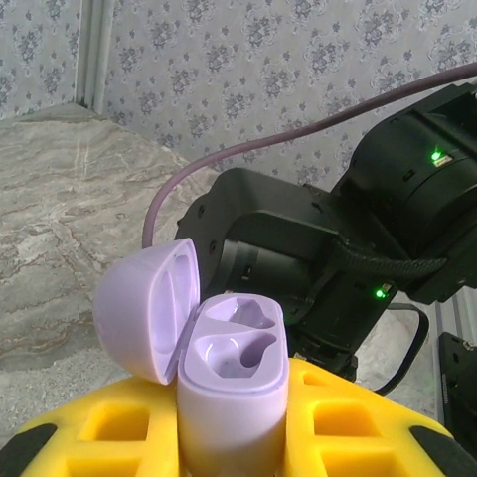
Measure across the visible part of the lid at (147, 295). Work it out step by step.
Physical size: about 2.4 cm
Opposite edges: (124, 368), (164, 244)
Size in the image = sqrt((164 - 124)^2 + (368 - 244)^2) = 130 px
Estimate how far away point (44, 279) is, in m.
0.399
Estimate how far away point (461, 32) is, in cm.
52.1
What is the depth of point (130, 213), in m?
0.531
